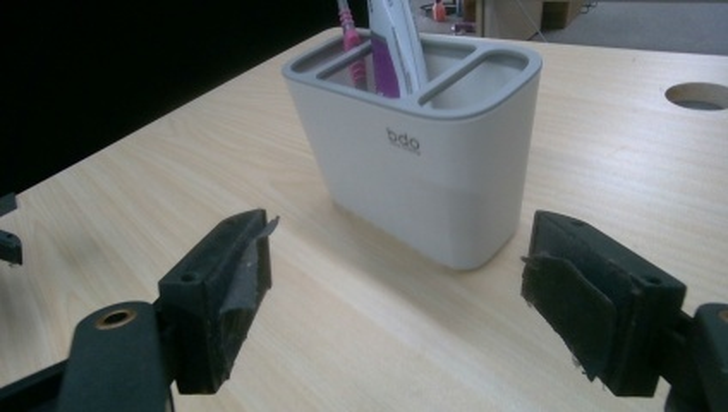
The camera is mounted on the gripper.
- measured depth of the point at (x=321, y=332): 22 cm.
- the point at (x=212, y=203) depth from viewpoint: 34 cm.
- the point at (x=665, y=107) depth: 31 cm.
